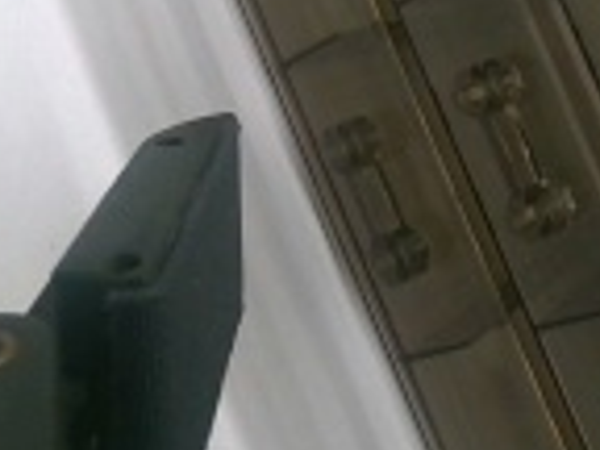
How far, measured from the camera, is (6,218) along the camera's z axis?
0.150m

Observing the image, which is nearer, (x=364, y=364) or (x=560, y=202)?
(x=560, y=202)

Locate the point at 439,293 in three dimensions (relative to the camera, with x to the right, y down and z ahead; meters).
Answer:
(0.030, 0.014, 0.191)

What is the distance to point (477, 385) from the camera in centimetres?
19.4

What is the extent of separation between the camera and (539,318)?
180 mm

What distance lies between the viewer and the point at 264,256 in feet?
0.617

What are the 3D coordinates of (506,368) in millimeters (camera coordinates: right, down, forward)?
(43, 29, 188)

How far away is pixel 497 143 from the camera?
6.83 inches

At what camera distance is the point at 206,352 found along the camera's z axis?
86mm

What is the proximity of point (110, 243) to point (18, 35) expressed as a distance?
0.318ft

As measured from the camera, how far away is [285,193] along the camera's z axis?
0.197 meters

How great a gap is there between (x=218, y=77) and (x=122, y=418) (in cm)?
12.8

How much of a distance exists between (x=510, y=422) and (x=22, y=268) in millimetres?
104

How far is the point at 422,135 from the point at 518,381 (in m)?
0.054

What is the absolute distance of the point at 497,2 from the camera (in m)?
0.166

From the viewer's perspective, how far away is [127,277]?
7.1 centimetres

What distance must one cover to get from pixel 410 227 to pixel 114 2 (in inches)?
2.97

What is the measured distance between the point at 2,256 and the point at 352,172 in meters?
0.076

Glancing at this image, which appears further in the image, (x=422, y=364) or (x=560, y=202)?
(x=422, y=364)

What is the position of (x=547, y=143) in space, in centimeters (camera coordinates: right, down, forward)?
(4.7, -1.5, 16.8)
